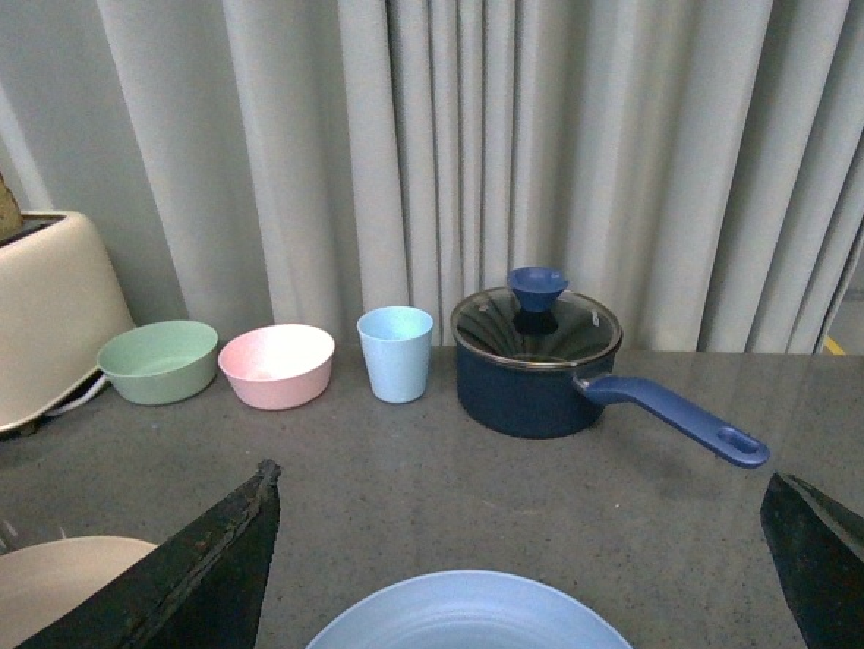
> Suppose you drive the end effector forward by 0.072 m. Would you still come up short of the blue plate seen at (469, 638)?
yes
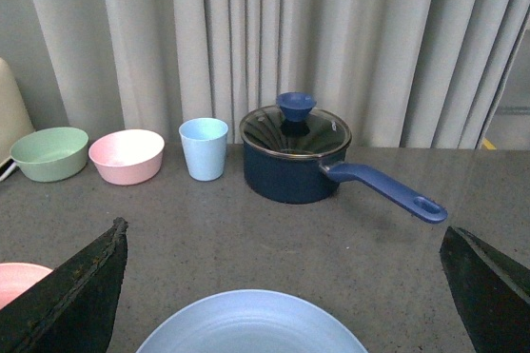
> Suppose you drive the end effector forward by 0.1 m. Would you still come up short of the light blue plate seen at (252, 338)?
yes
